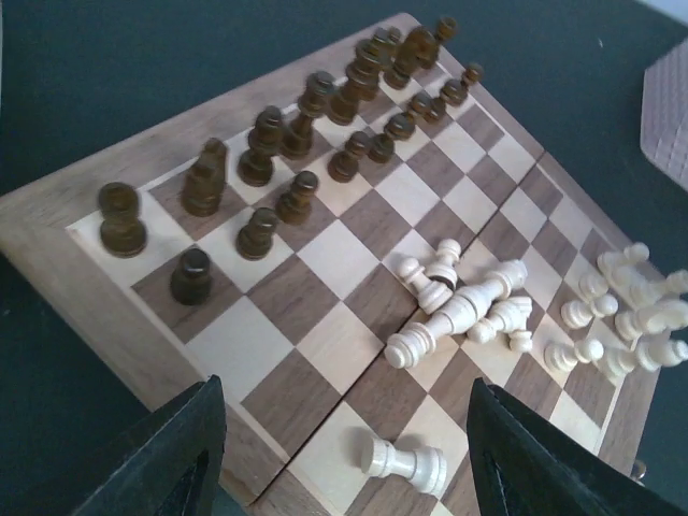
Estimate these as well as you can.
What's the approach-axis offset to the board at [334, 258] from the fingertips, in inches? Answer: 4.2
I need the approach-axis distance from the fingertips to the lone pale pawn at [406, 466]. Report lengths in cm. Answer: 3.8
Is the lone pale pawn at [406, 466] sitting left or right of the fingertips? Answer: right
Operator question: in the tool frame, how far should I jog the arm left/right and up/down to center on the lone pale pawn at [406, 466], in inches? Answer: 0.9 right, then 2.7 down
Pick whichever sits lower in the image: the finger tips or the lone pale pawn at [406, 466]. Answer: the lone pale pawn at [406, 466]
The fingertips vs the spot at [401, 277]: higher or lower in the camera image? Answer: lower
